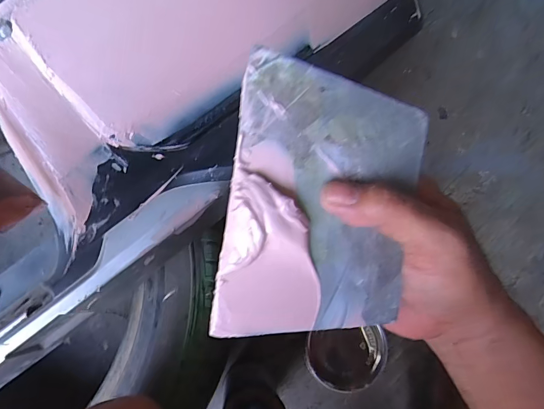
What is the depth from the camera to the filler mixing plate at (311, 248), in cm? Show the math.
Edge pixels: (261, 47), (221, 339)
Actual span parallel to the image plane ≈ 15.1 cm
Span in the image = √((261 − 221)² + (339 − 47)²) = 295 px
Focal length ≈ 380 px
Distance = focal length × actual span ÷ span in the image = 380 × 15.1 ÷ 295 = 19.5 cm
